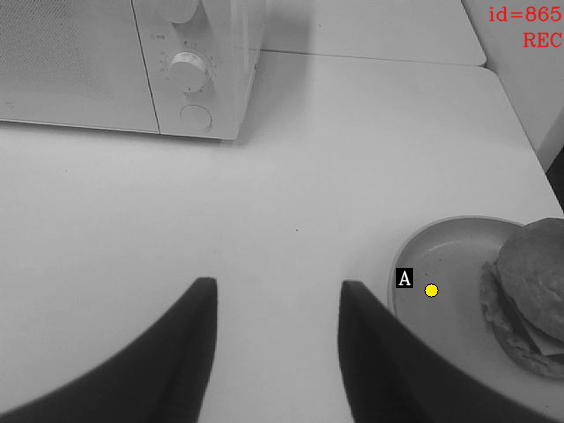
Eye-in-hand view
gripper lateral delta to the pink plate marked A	right 12.9 cm
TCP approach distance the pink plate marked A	23.1 cm
